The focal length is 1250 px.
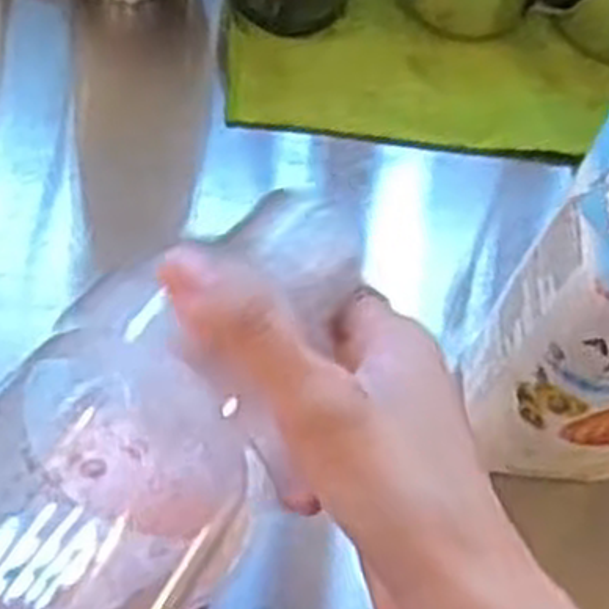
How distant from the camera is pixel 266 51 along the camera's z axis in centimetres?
69.0

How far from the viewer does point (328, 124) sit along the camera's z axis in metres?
0.672

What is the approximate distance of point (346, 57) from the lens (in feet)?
2.301

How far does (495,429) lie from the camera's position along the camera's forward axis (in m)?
0.573

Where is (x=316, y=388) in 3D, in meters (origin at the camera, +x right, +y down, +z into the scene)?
(0.003, 0.023, 0.355)

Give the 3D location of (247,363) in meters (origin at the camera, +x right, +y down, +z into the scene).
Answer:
(-0.017, 0.016, 0.358)

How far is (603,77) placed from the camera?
696 millimetres

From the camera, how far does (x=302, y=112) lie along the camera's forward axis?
67.4cm

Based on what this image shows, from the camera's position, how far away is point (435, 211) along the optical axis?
1.329 meters

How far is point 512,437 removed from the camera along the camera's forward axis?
56.2 centimetres

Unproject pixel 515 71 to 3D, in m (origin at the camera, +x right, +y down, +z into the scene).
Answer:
(0.115, -0.129, 0.702)

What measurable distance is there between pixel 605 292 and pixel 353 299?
0.276ft

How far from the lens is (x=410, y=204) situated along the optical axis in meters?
1.333
